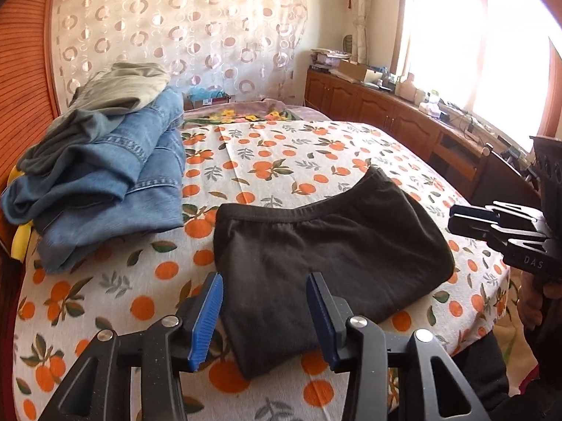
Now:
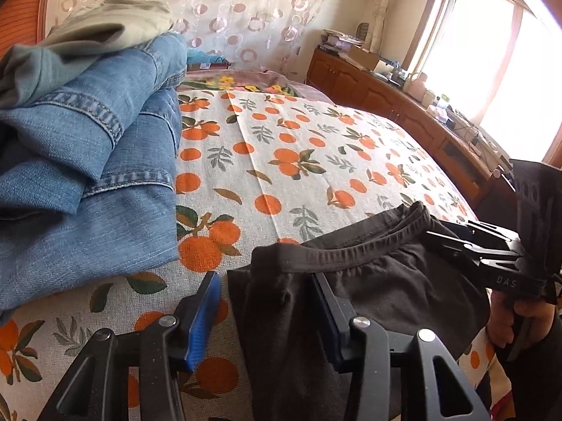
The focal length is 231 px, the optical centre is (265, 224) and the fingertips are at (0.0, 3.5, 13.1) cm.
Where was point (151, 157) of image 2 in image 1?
[164, 172]
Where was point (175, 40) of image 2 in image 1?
[172, 93]
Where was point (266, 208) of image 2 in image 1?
[243, 199]
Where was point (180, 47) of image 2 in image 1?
[176, 98]
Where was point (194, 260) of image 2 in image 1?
[194, 232]
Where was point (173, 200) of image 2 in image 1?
[178, 194]
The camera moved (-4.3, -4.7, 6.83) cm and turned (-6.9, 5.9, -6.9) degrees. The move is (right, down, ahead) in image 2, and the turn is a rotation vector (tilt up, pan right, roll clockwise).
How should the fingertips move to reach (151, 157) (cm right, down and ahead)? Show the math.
Same point in image 1: (164, 172)
Lens distortion: too large to triangulate
Depth: about 11.1 cm
Right of the camera: about -6.2 cm
Down from the camera: about -3.6 cm
From the fingertips = (right, down, depth) - fingertips = (-6.2, -3.6, 11.1) - (0.0, 3.5, 13.1) = (-6.2, -7.1, -2.0) cm
If I closed now, would that point be between the fingertips? no
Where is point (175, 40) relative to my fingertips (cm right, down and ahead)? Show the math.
Same point in image 1: (172, 93)
Lens distortion: too large to triangulate
Depth: about 15.4 cm
Right of the camera: about -8.5 cm
Down from the camera: about -17.5 cm
From the fingertips = (right, down, depth) - fingertips = (-8.5, -17.5, 15.4) - (0.0, 3.5, 13.1) = (-8.5, -21.0, 2.3) cm
If I closed now, would that point be between the fingertips? no
